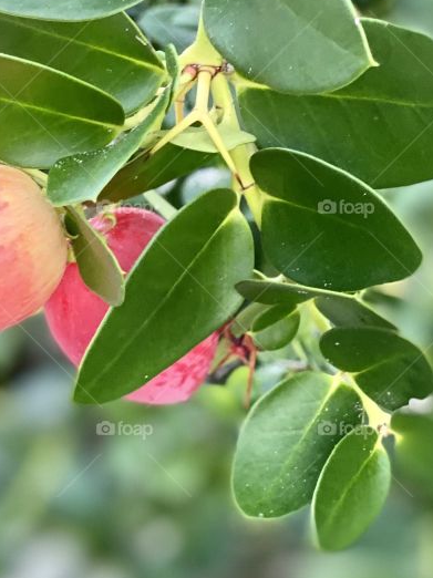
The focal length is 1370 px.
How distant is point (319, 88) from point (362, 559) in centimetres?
59

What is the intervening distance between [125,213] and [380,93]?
0.23ft

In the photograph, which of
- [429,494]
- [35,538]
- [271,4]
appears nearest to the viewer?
[271,4]

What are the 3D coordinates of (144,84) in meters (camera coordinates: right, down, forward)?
(-0.01, -0.04, 0.24)

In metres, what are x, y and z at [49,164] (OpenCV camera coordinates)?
(-0.03, -0.02, 0.24)

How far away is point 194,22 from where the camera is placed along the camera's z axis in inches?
11.6

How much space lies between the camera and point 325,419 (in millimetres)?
259

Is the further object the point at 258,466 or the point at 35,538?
the point at 35,538

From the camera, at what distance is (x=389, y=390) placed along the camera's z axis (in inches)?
10.3

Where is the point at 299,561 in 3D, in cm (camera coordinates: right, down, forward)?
(6, 19, 100)

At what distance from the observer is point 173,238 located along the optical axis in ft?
0.76

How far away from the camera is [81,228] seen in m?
0.25

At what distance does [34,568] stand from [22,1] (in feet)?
2.32

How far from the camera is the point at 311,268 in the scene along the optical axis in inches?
9.7

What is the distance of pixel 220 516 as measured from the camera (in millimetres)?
876

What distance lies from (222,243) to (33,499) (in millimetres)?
662

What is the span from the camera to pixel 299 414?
0.26 m

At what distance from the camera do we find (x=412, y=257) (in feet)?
0.76

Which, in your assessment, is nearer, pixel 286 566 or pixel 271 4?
pixel 271 4

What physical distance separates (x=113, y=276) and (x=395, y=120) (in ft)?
0.18

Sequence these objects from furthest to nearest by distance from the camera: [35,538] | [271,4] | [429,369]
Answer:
[35,538] → [429,369] → [271,4]

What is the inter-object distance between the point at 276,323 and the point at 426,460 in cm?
9

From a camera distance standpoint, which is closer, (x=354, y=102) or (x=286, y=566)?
(x=354, y=102)
